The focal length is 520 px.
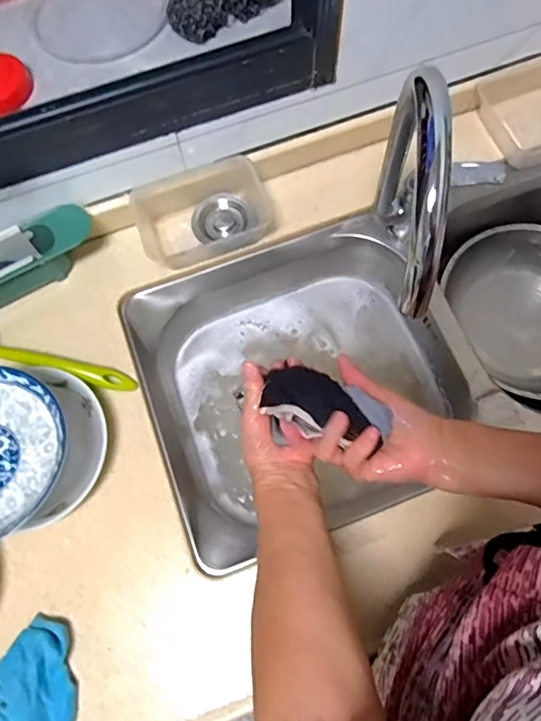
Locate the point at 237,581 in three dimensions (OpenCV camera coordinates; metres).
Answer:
(-0.036, 0.240, 0.572)

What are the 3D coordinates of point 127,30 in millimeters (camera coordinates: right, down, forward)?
(-178, -411, 635)

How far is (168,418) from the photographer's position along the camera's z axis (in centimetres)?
66.1

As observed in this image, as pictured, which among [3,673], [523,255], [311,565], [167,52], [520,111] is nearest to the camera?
[311,565]

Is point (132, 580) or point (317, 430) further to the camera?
point (132, 580)

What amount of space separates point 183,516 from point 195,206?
0.396 meters

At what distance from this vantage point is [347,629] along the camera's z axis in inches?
14.20

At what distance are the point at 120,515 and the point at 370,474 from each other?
300 mm

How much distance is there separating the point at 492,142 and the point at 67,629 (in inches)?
31.81

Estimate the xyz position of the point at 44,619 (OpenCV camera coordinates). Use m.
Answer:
(-0.238, 0.272, 0.556)

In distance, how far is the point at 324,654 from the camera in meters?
0.338

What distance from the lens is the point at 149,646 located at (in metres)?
0.550

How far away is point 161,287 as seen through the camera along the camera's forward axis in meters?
0.689

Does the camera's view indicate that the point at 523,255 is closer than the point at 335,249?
No

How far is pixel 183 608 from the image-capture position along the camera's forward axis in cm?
55.9

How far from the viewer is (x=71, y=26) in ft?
2.087

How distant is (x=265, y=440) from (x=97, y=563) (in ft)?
0.810

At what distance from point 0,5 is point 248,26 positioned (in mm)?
331

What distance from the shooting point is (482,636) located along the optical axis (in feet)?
1.004

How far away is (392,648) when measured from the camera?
45.9 centimetres

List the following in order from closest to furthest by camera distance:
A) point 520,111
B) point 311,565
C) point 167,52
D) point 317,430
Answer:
1. point 311,565
2. point 317,430
3. point 167,52
4. point 520,111

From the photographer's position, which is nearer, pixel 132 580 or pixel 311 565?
pixel 311 565

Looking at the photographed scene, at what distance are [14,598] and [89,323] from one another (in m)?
0.325
